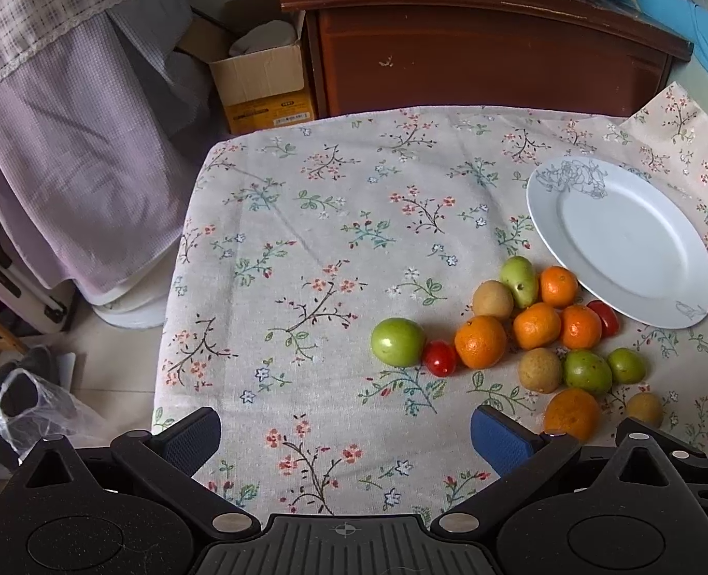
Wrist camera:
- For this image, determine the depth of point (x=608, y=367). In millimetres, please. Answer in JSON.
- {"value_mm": 197}
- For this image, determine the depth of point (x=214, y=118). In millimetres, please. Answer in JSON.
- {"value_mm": 504}
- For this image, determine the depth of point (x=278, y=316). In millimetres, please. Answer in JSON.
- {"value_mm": 255}
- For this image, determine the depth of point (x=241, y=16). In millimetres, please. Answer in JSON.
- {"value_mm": 593}
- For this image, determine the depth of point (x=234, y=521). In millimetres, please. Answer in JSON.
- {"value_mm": 58}
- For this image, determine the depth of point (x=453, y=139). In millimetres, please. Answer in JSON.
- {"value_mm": 363}
